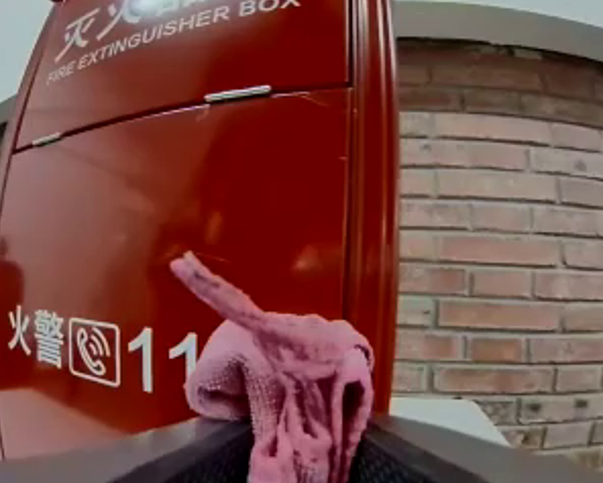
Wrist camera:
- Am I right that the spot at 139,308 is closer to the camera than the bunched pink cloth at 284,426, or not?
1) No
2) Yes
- 1) No
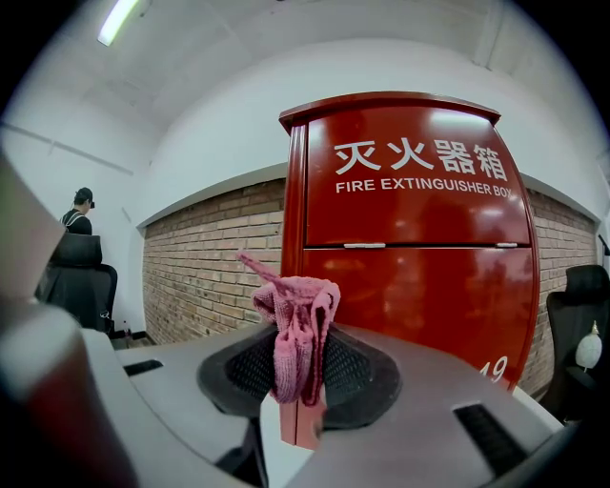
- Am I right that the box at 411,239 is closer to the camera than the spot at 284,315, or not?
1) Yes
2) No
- 2) No
